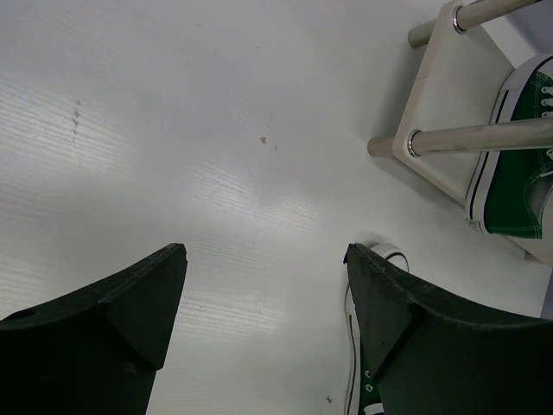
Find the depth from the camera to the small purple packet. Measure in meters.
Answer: no small purple packet in view
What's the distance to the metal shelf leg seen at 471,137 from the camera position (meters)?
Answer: approximately 0.310 m
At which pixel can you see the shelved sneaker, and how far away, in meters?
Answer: 518,169, 0.400 m
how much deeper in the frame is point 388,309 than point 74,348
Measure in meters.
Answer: approximately 0.024 m
